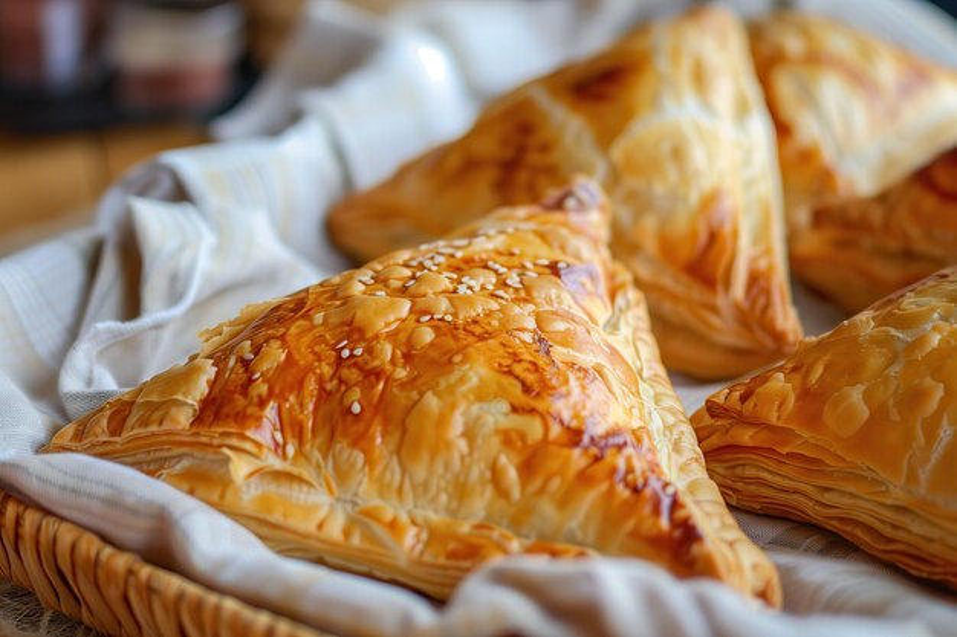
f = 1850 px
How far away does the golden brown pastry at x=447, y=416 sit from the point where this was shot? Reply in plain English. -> Relative to the camera, the golden brown pastry at x=447, y=416 sits at a depth of 0.334 metres.
